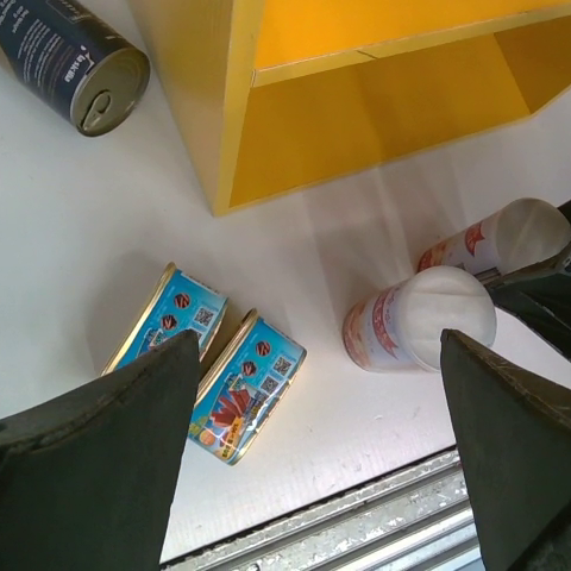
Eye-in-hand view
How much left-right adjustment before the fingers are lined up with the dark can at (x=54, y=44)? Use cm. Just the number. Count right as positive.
-17.3
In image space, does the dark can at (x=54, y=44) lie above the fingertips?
yes
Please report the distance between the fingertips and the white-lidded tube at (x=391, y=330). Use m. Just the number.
0.143
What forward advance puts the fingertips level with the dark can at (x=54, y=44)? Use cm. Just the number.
23.0
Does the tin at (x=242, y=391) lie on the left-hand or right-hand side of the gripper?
left
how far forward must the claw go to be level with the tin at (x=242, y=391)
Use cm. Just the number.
6.2
